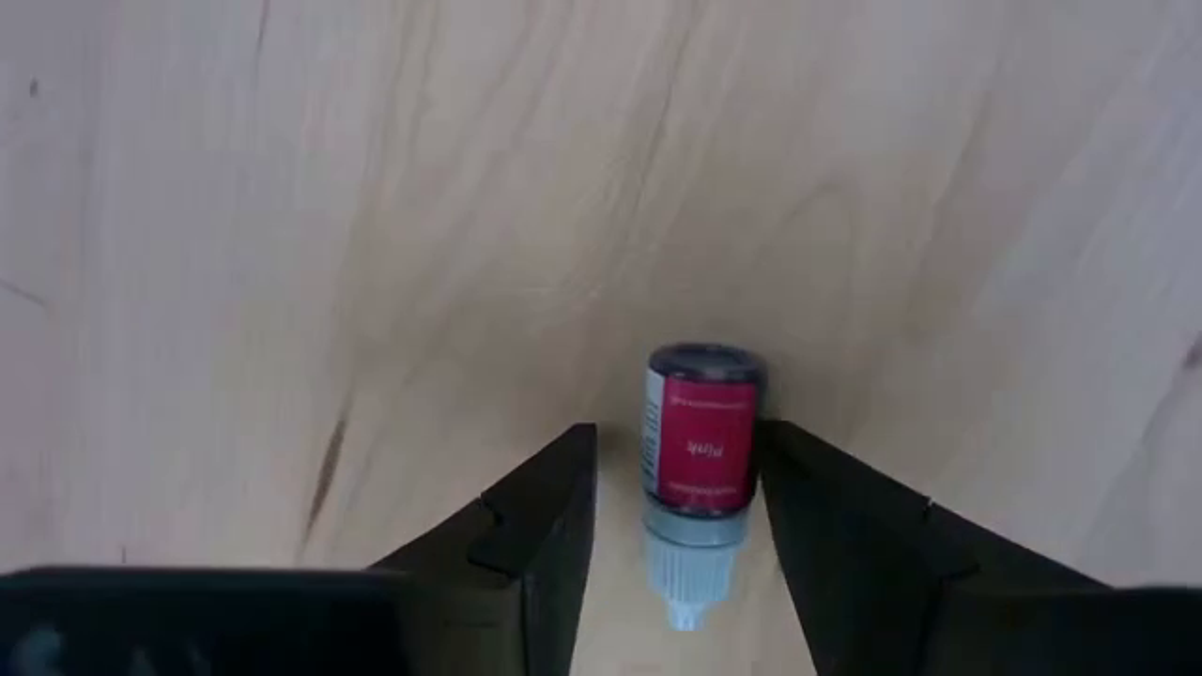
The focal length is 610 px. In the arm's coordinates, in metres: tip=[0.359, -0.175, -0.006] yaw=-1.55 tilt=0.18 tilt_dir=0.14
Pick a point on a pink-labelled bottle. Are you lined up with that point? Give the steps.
Pink-labelled bottle: pixel (701, 466)
Spot straight below the gripper: (662, 449)
Gap right in the picture ≈ 0.005 m
Gap up in the picture ≈ 0.001 m
Picture right, in the arm's axes = (cos(yaw), sin(yaw)) = (cos(-1.55), sin(-1.55)) = (0.021, -1.000)
Picture up, in the arm's axes = (-sin(yaw), cos(yaw)) = (1.000, 0.021)
Move = gap right × picture right + gap up × picture up = 0.005 × (0.021, -1.000) + 0.001 × (1.000, 0.021) = (0.001, -0.005) m
Goal = tip + move = (0.359, -0.175) + (0.001, -0.005) = (0.360, -0.180) m
Distance to move = √(0.001² + (-0.005)²) = 0.005 m
Lined up (within 0.02 m)? 0.005 < 0.02, so yes
